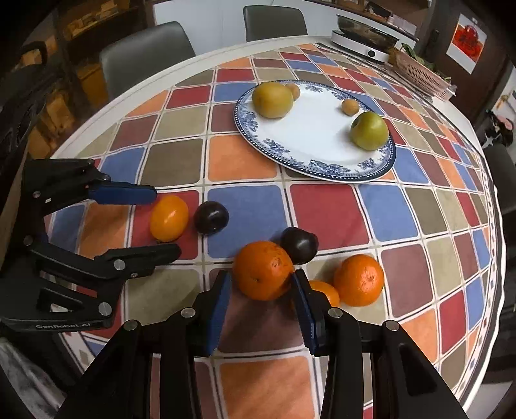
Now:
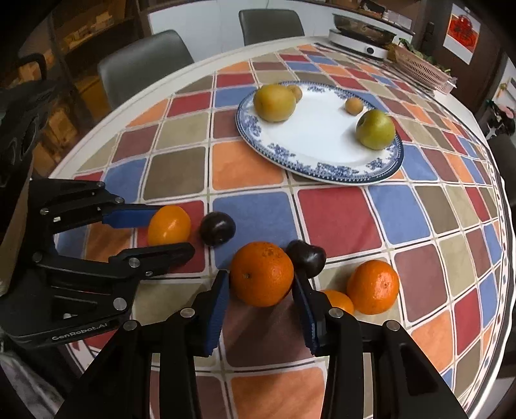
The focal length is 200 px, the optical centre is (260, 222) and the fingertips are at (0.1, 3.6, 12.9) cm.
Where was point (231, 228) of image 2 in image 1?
[224, 217]
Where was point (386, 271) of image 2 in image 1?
[372, 266]
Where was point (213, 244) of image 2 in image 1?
[206, 232]
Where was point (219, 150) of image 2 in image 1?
[216, 142]
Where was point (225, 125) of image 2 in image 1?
[223, 119]
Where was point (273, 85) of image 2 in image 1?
[272, 82]
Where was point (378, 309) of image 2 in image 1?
[363, 302]
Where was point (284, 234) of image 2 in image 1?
[276, 226]
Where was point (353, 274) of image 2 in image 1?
[340, 267]
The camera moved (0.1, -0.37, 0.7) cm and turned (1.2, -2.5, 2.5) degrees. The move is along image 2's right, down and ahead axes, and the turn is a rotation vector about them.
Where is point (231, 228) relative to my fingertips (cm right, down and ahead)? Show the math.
Match in image 1: (224, 217)
Lens distortion: small
With the camera's turn undone = (224, 217) rotated by (-1.2, 2.5, -2.5) degrees = (233, 223)
Disparity in y = 223 - 228 = -5 px, too small to triangulate
Depth by eye ≈ 14.7 cm
Right of the camera = (x - centre x) × depth / focal length = (231 - 260) × 14.7 / 200 = -2.1 cm
Down from the camera = (y - centre y) × depth / focal length = (228 - 222) × 14.7 / 200 = 0.4 cm
From the fingertips = (right, down, depth) - fingertips = (-2.1, 0.4, 14.7) - (0.1, 3.6, 12.9) = (-2.2, -3.2, 1.8) cm
Between the fingers? no
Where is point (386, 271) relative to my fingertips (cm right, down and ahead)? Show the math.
Match in image 1: (372, 266)
Lens distortion: too large to triangulate
Depth by eye ≈ 11.4 cm
Right of the camera ≈ 8.6 cm
Down from the camera ≈ 3.4 cm
From the fingertips = (right, down, depth) - fingertips = (8.6, 3.4, 11.4) - (0.1, 3.6, 12.9) = (8.5, -0.2, -1.5) cm
Between the fingers? no
